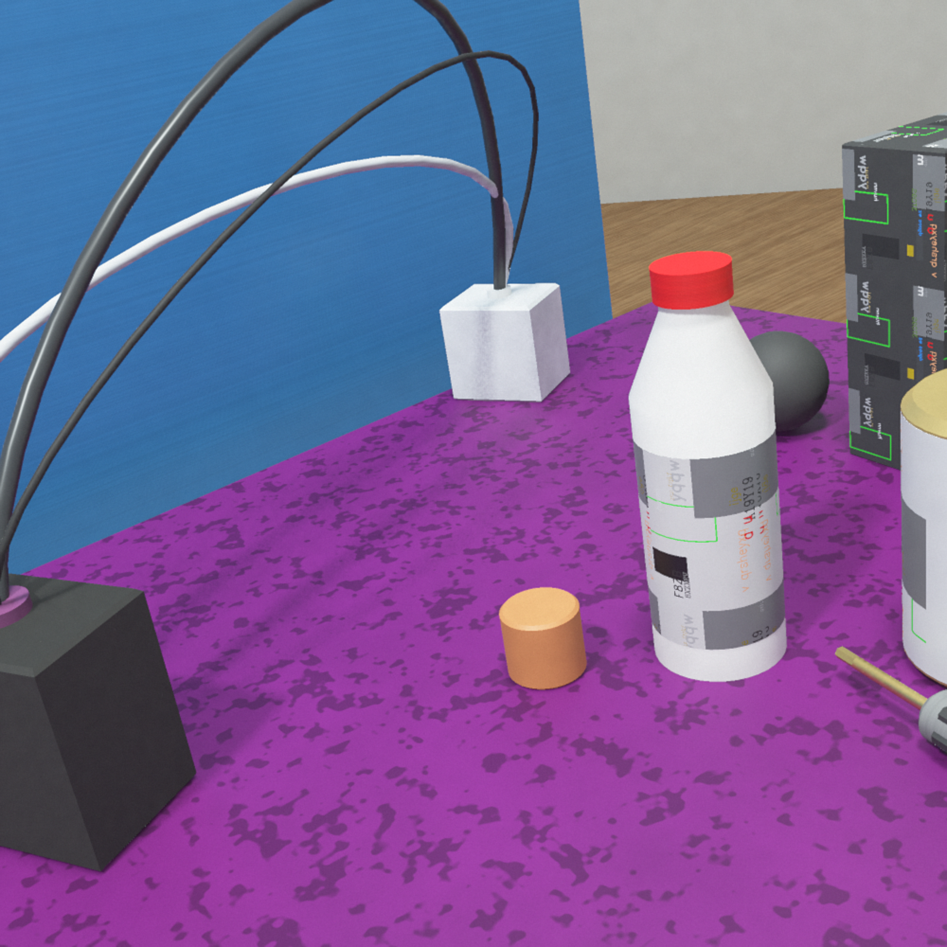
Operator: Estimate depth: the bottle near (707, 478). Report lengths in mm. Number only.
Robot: 464
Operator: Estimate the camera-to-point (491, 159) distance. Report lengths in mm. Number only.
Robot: 747
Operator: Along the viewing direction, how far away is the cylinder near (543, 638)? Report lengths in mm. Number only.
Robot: 502
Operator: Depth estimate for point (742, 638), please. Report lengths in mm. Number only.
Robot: 493
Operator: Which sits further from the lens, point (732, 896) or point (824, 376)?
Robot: point (824, 376)
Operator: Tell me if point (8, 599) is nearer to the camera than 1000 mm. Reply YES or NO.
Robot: YES
